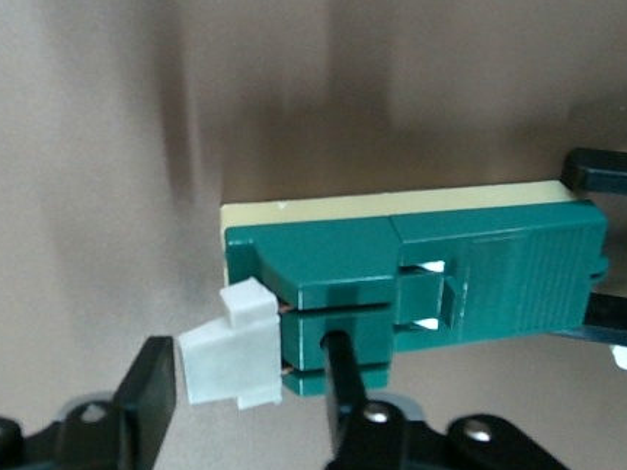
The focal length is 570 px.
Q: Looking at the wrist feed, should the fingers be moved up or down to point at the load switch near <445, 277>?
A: It's up.
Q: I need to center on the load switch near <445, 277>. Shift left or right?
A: The answer is right.
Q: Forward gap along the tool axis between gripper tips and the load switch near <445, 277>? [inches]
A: Approximately 0.3 inches.
